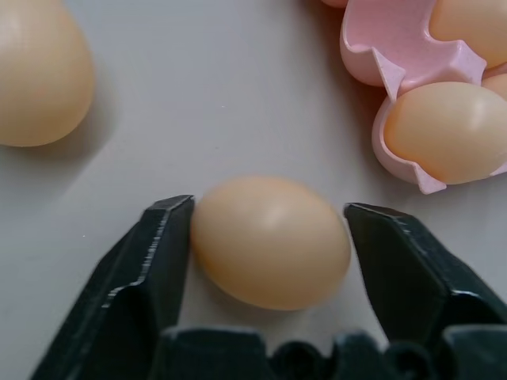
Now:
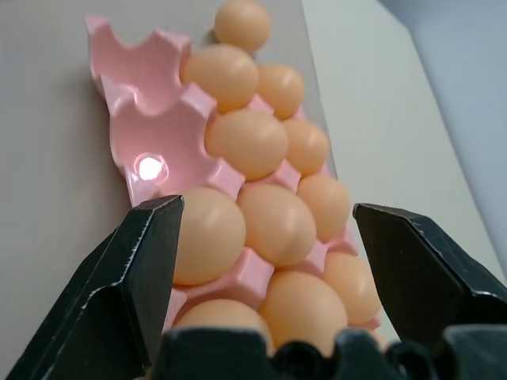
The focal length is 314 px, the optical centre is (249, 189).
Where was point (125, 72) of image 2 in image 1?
out of view
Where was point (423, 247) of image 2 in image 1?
on the gripper
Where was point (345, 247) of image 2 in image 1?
out of view
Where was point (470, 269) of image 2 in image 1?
on the gripper
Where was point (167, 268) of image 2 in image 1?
on the gripper
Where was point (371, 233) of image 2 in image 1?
on the gripper
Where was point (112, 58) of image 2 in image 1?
out of view
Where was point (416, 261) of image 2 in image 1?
on the gripper
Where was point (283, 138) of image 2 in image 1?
out of view
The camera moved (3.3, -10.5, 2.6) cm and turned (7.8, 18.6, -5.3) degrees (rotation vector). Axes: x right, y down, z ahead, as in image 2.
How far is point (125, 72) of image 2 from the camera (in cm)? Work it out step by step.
In image 1: out of view, so can't triangulate
Depth ≈ 16.9 cm
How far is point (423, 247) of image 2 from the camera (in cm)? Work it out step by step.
In image 1: it moves with the camera, so can't triangulate
Depth ≈ 6.8 cm
